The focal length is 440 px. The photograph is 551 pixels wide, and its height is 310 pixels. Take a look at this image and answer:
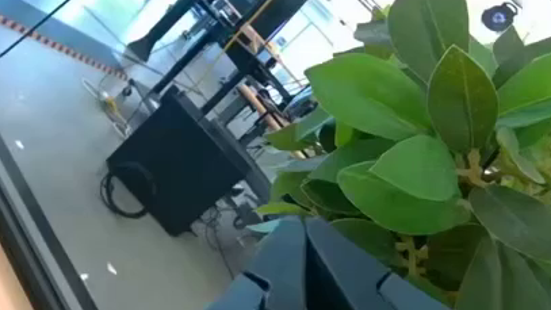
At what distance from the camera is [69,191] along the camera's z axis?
2.03 metres

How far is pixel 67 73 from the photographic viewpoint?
284.2cm

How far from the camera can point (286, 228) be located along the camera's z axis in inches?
3.79

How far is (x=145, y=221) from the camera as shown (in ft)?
7.78

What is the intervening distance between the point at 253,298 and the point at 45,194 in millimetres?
2070

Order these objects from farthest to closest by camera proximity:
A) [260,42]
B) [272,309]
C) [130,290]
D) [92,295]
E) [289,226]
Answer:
[260,42] > [130,290] > [92,295] > [289,226] > [272,309]

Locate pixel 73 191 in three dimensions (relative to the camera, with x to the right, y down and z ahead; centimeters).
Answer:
(-95.3, 17.3, 204.5)

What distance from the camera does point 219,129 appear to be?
2.48m

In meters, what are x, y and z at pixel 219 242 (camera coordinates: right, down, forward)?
(-0.367, 0.580, 2.886)

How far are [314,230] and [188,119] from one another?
7.235 feet

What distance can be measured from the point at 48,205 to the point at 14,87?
0.83 meters

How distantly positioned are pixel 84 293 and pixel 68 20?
2640mm

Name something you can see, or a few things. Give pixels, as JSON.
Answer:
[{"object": "plant", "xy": [471, 169]}]

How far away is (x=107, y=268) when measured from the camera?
6.081 feet

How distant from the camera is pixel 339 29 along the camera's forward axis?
11.844 feet

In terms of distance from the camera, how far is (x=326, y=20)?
11.864ft

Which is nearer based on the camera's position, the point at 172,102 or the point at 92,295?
the point at 92,295

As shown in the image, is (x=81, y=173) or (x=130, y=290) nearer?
(x=130, y=290)
